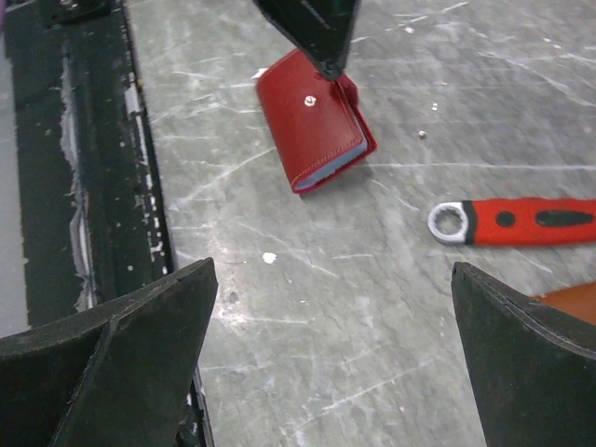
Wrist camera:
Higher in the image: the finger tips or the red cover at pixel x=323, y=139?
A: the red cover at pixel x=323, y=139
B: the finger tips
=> A
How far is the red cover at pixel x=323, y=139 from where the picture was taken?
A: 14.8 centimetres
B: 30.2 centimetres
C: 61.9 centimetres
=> B
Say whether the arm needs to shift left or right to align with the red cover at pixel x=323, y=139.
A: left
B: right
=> A
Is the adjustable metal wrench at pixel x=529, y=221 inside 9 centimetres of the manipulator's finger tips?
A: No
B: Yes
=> A
